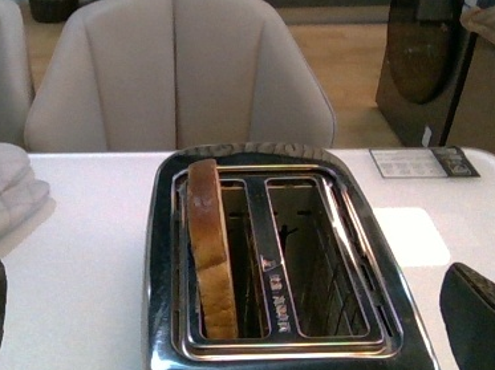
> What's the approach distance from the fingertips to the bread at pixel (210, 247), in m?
0.157 m
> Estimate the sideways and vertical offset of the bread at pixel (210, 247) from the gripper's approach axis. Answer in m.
0.009 m to the right and 0.122 m down
